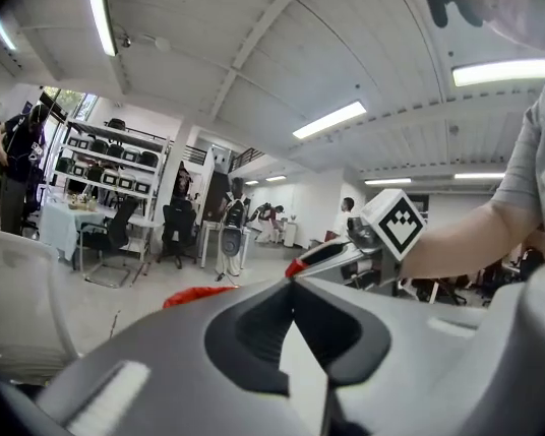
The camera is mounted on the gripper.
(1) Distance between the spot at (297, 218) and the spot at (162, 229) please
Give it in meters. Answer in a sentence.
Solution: In the real scene, the spot at (297, 218) and the spot at (162, 229) are separated by 3.71 meters, point to point.
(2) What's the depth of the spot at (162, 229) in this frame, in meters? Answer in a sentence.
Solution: From the lens, the spot at (162, 229) is about 2.54 meters away.
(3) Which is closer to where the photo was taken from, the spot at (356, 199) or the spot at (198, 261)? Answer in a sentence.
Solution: Between the spot at (356, 199) and the spot at (198, 261), the one that comes first in depth is the spot at (198, 261).
